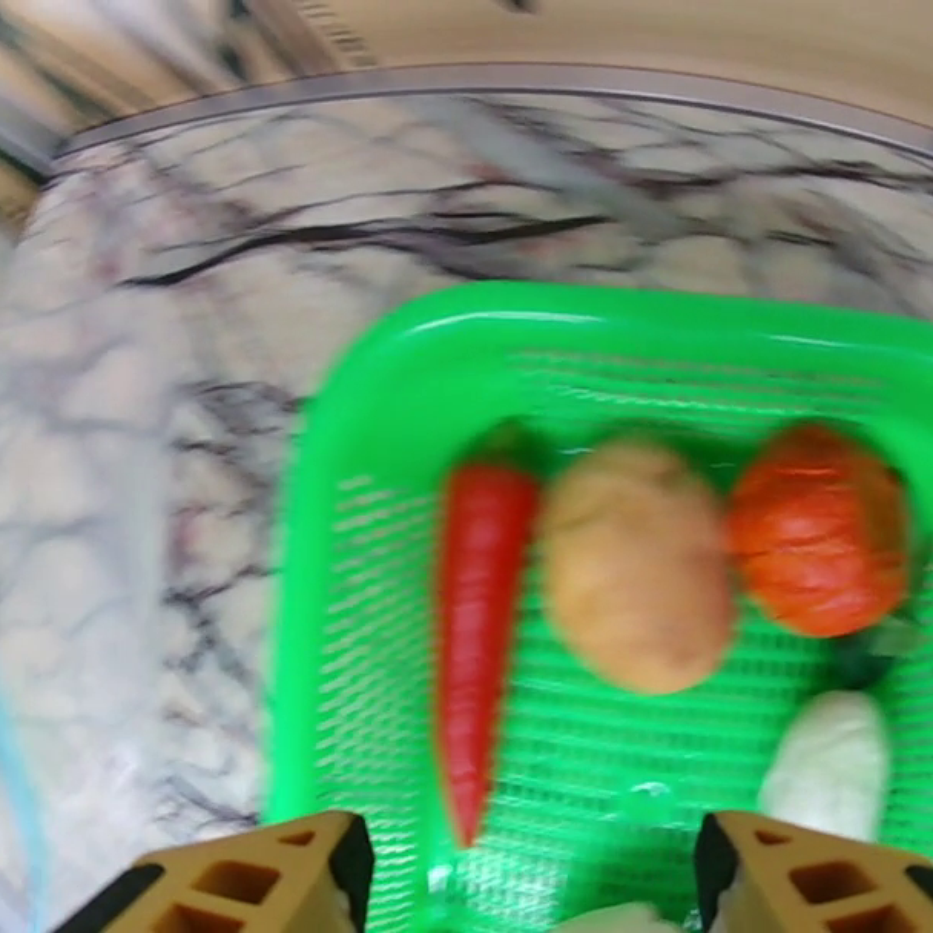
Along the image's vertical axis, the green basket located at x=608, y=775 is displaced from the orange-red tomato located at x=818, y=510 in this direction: down.
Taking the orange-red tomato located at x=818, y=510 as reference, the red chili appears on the left side in the photo.
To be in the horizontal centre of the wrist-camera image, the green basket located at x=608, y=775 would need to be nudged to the left.
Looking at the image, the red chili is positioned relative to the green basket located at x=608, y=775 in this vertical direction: up.
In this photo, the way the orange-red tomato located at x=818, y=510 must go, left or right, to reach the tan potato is left.
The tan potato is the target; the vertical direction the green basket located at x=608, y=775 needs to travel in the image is up.
